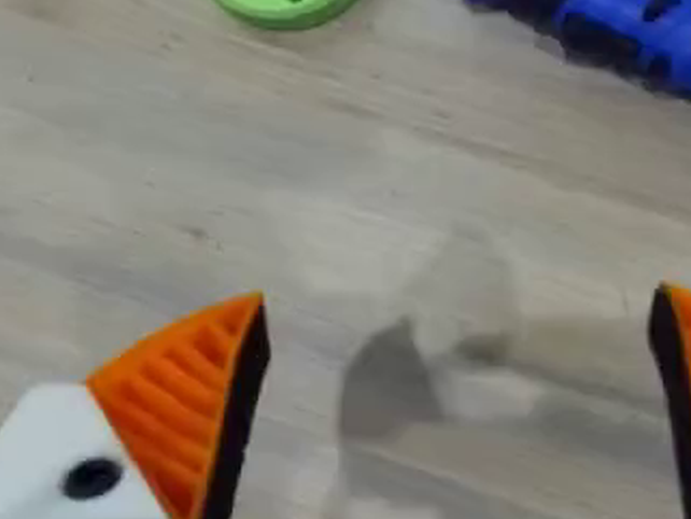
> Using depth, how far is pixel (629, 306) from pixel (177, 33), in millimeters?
251 mm.
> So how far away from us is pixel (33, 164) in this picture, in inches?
15.7 in.
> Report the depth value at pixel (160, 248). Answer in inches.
15.2 in.
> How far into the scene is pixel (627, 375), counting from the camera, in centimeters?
34.5 cm.
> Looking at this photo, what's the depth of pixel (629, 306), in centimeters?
34.8 cm.
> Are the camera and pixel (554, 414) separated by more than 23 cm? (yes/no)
Yes.
